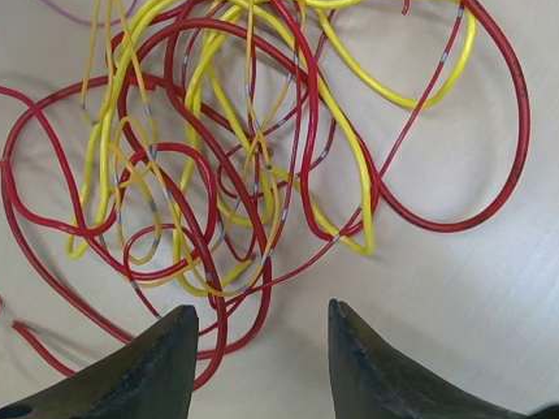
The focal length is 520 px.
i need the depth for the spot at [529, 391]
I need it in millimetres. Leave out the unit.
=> 182
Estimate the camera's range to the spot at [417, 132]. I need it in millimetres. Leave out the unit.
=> 189
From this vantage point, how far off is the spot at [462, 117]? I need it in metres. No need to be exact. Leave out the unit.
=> 0.19
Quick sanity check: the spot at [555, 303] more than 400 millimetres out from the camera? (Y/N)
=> N
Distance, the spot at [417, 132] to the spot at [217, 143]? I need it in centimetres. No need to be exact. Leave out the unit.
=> 7
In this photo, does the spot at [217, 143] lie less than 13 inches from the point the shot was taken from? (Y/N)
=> Y
